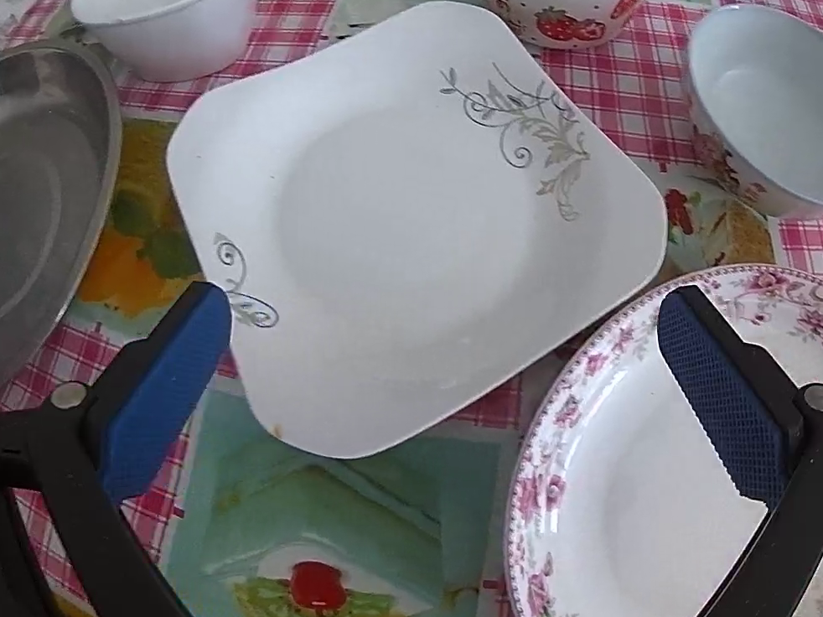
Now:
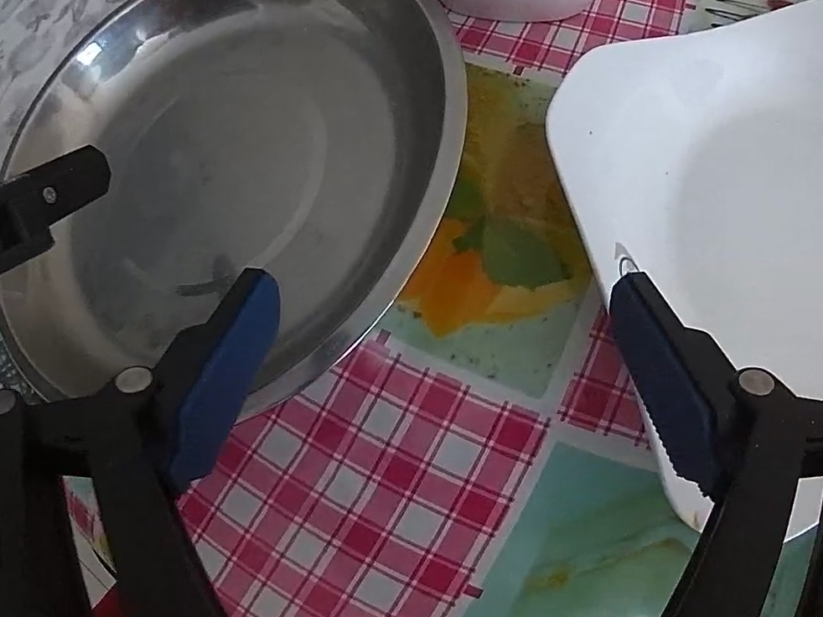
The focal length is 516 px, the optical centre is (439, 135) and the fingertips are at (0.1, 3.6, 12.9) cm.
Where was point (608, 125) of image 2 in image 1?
[219, 149]
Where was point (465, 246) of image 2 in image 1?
[143, 254]
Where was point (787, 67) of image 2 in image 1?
[389, 70]
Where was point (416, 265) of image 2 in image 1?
[82, 279]
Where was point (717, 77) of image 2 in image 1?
[322, 91]
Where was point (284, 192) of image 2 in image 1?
[35, 238]
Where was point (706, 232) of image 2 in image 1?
[309, 219]
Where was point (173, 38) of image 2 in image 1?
out of view
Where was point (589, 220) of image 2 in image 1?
[197, 228]
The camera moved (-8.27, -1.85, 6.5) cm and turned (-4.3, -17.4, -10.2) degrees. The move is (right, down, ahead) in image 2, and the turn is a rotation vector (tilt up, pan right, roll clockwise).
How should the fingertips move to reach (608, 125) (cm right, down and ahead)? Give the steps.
In image 1: (219, 149)
Lens distortion: too large to triangulate
Depth ≈ 15.9 cm
Right of the camera ≈ 5.4 cm
Down from the camera ≈ -0.3 cm
Offset = (right, down, depth) − fingertips = (5.4, -0.3, 15.9) − (0.1, 3.6, 12.9) = (5.3, -3.9, 3.0) cm
Between the fingers? no
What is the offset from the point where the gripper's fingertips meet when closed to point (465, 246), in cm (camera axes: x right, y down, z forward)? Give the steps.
In image 1: (143, 254)
Lens distortion: too large to triangulate
Depth ≈ 17.3 cm
Right of the camera = (x − centre x) × depth ÷ focal length = (465 − 439) × 17.3 ÷ 516 = 0.9 cm
Down from the camera = (y − centre y) × depth ÷ focal length = (246 − 135) × 17.3 ÷ 516 = 3.7 cm
Offset = (right, down, depth) − fingertips = (0.9, 3.7, 17.3) − (0.1, 3.6, 12.9) = (0.8, 0.1, 4.4) cm
Between the fingers? no
